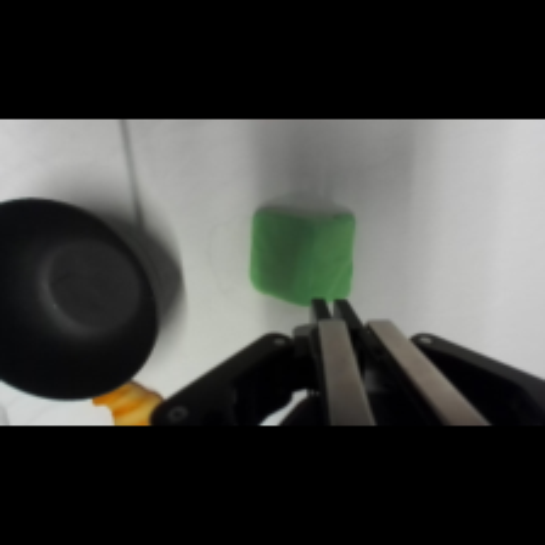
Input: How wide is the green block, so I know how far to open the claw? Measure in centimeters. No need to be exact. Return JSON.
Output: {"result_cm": 9}
